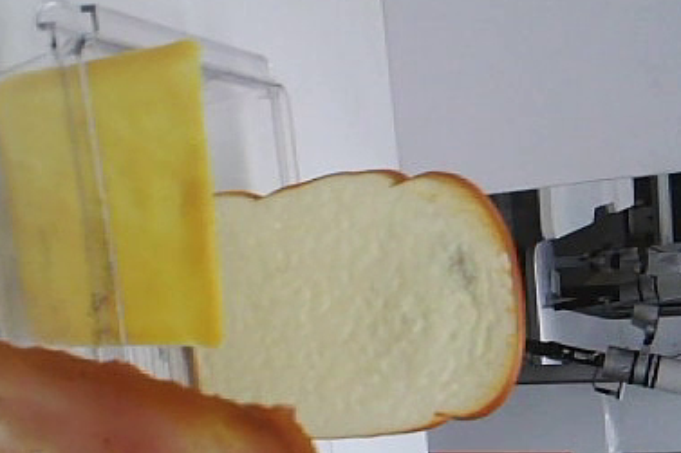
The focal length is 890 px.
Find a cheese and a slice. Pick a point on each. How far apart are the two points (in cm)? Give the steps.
Cheese: pixel (103, 147), depth ≈ 24.6 cm
Slice: pixel (371, 286), depth ≈ 33.5 cm
Offset across the image ≈ 8.7 cm
Depth offset = 33.5 - 24.6 = 8.9 cm
Straight-line distance = sqrt(offset across the image^2 + depth offset^2) = sqrt(8.7^2 + 8.9^2) = 12.4 cm
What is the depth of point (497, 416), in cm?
171.5
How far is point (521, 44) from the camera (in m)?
0.598
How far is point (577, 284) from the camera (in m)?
3.063
